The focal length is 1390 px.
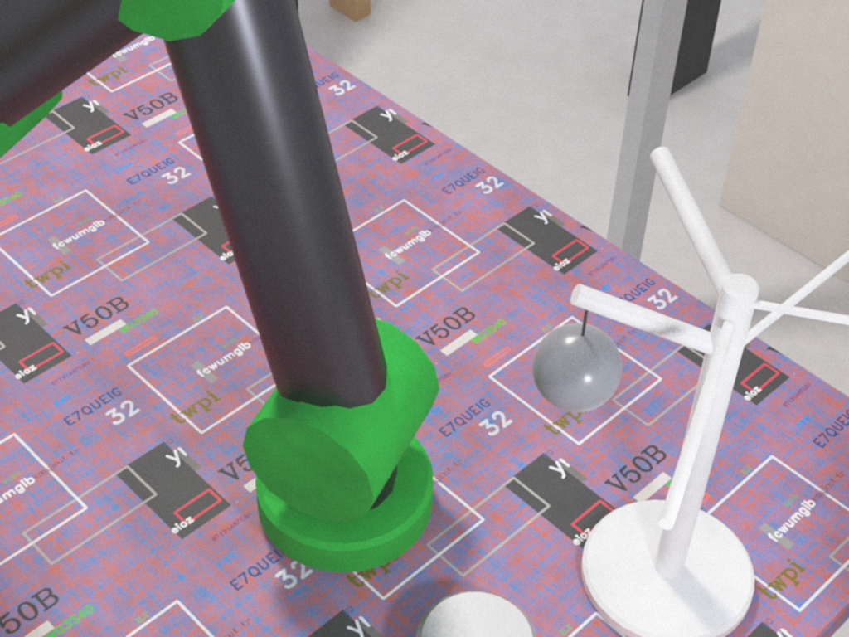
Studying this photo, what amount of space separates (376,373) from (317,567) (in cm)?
16.9

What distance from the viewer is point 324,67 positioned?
149.4cm

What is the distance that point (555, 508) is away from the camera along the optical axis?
1.085m

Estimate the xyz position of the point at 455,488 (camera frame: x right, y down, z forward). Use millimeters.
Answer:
(24, 134, 1096)

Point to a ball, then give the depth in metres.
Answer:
[576,367], 0.857 metres

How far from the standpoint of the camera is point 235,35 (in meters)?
0.772

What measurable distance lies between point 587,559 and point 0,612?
16.91 inches

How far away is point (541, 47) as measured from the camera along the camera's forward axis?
313.4 centimetres

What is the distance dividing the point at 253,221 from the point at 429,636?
318 mm

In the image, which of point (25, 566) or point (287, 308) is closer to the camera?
point (287, 308)

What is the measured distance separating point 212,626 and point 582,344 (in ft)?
1.158

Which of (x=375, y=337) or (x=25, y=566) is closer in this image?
(x=375, y=337)

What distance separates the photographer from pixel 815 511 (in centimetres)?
109.0

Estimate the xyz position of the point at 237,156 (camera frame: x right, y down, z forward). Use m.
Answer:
(-0.110, -0.096, 0.823)

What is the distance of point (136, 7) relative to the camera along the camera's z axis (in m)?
0.754

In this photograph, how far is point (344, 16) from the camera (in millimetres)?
3204

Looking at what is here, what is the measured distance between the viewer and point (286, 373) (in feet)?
3.085

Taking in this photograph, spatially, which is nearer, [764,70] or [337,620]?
[337,620]
